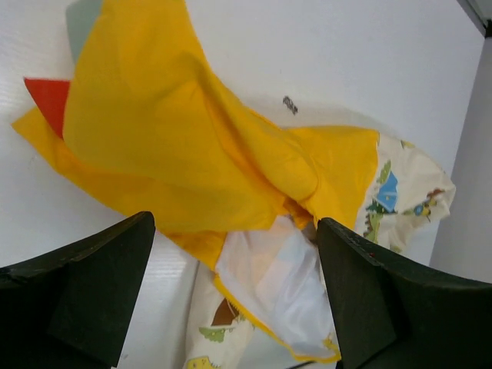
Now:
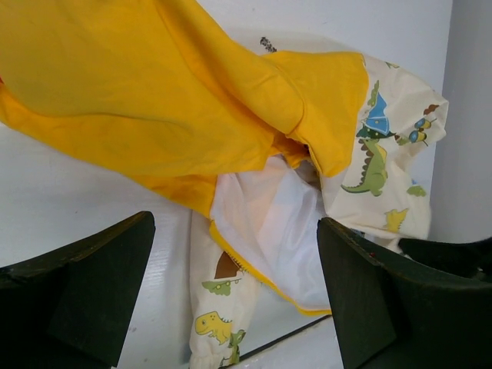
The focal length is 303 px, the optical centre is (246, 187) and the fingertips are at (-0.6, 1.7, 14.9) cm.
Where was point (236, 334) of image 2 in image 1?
out of view
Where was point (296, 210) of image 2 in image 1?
[296, 267]
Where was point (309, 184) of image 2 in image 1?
[312, 243]
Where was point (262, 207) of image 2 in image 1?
[265, 262]
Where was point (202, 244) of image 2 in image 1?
[204, 292]
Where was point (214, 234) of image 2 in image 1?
[217, 284]
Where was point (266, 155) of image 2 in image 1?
[275, 216]
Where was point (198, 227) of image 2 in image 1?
[203, 277]
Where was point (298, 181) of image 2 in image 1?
[302, 241]
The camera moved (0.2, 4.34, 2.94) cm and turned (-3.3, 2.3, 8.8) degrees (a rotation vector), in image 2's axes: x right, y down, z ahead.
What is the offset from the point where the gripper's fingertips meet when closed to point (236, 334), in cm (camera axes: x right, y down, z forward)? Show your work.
In image 1: out of view, so can't triangulate
Estimated depth: about 33.0 cm
Right of the camera = (x - centre x) * depth / focal length = (236 - 246) * 33.0 / 303 = -1.1 cm
Down from the camera = (y - centre y) * depth / focal length = (334 - 187) * 33.0 / 303 = 16.0 cm
From the fingertips = (right, down, depth) - fingertips = (-1.1, 16.0, 33.0) - (-0.6, 1.7, 14.9) = (-0.5, 14.3, 18.1) cm
Would the fingertips close on that exact spot? no
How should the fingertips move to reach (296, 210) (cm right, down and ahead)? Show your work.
In image 1: (296, 267)
Lens distortion: small
Corrected for the turn = (296, 267) rotated by (3.3, -2.3, -8.8) degrees = (293, 241)
Parallax in y = 241 - 210 = 31 px
Pixels from centre = 241 - 187 = 54 px
Depth = (focal length * move down - pixels from centre * move ahead) / parallax = (303 * 4.34 - 54 * 2.94) / 31 = (1315.02 - 158.76) / 31 = 1156.26 / 31 = 37.3 cm
Right of the camera = (x - centre x) * depth / focal length = (296 - 246) * 37.3 / 303 = 6.2 cm
Down from the camera = (y - centre y) * depth / focal length = (210 - 187) * 37.3 / 303 = 2.8 cm
From the fingertips = (right, down, depth) - fingertips = (6.2, 2.8, 37.3) - (-0.6, 1.7, 14.9) = (6.8, 1.1, 22.4) cm
Would the fingertips close on that exact spot? no
